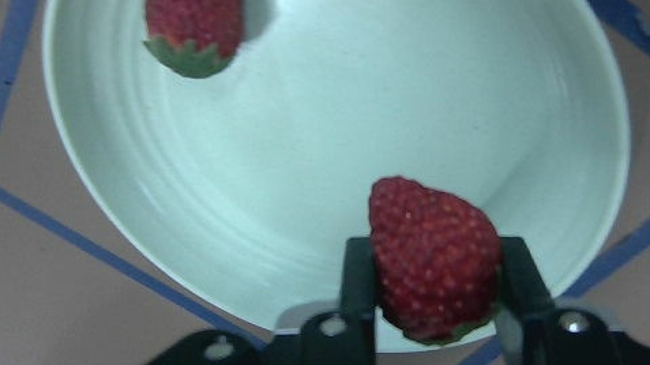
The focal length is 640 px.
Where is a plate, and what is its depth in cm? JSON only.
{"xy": [421, 45], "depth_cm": 20.9}
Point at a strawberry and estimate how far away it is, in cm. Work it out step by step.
Position in the image: (436, 243)
Edges: (435, 189), (435, 343)
Size in pixels = 343 - 189 = 154 px
True size ≈ 3.3 cm
Depth = focal length × true size / size in pixels = 640 × 3.3 / 154 = 13.7 cm
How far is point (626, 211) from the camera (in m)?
0.236
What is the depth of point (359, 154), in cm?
23.8
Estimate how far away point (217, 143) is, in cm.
24.7
